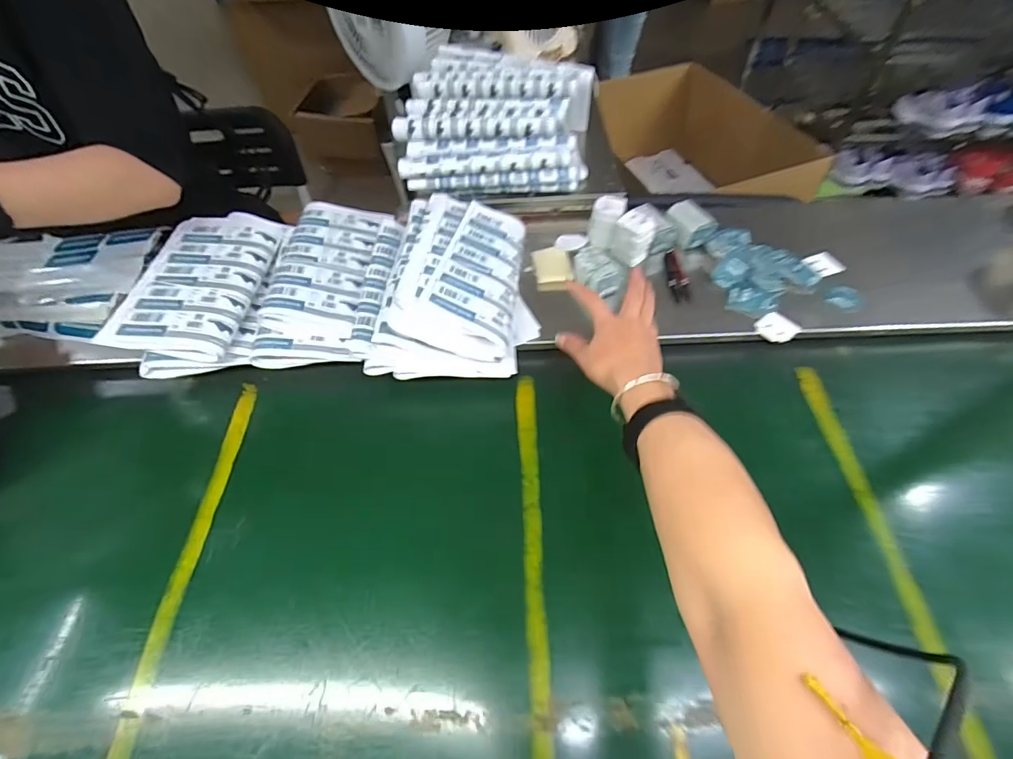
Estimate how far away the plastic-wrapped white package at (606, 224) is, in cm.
65.8
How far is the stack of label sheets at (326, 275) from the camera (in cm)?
62.0
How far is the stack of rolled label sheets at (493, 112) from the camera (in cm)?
70.5
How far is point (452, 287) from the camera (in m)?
0.537
